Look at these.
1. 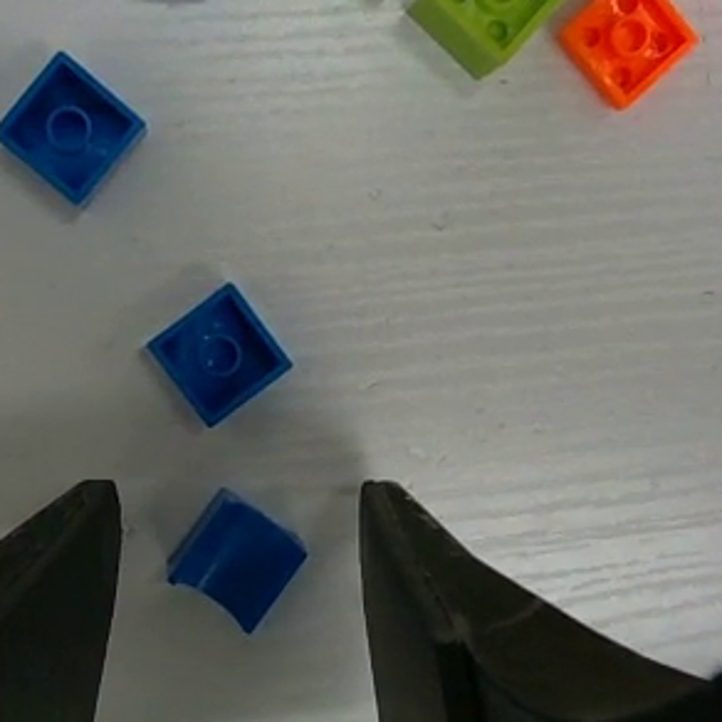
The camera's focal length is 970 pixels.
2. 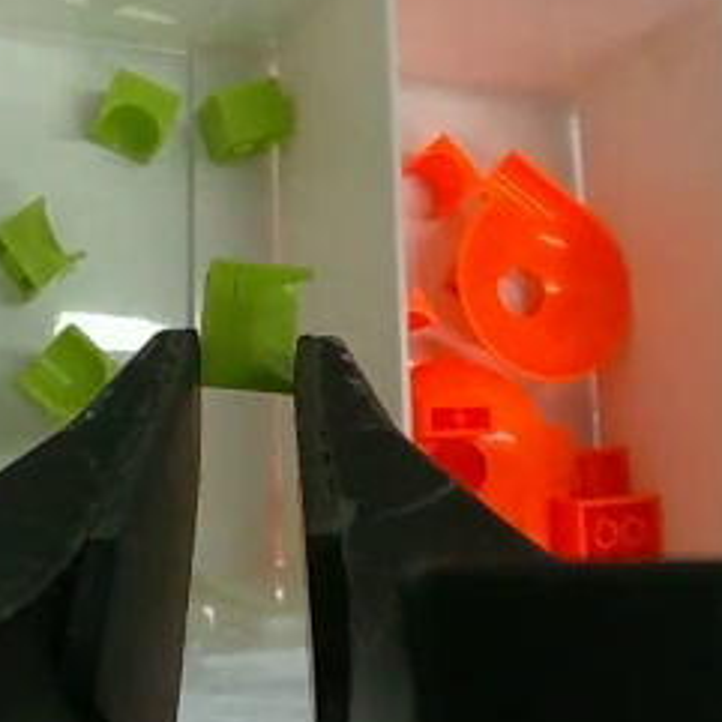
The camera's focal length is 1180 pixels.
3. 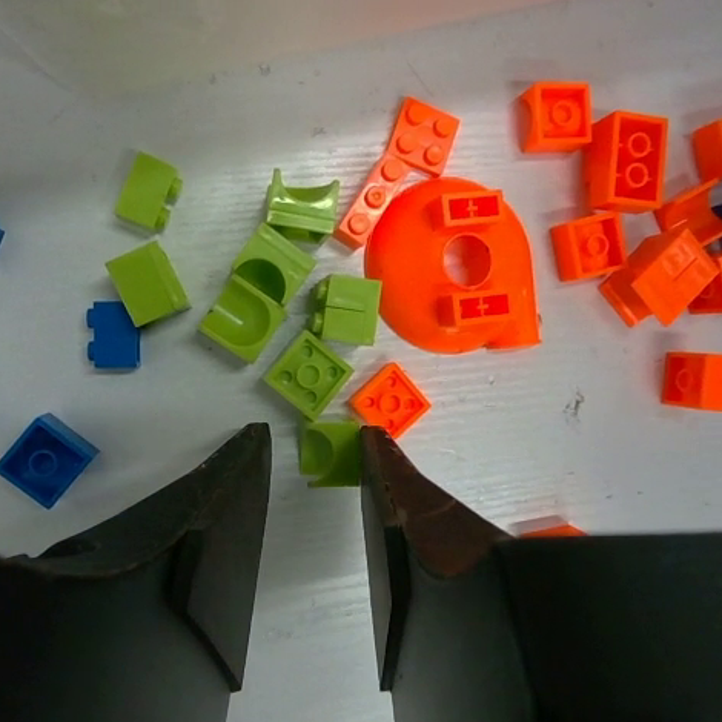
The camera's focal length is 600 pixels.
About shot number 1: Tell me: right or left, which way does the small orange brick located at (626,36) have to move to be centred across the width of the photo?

Left.

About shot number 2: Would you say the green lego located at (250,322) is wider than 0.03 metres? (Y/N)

N.

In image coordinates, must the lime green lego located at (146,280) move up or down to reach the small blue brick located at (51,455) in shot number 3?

Down.

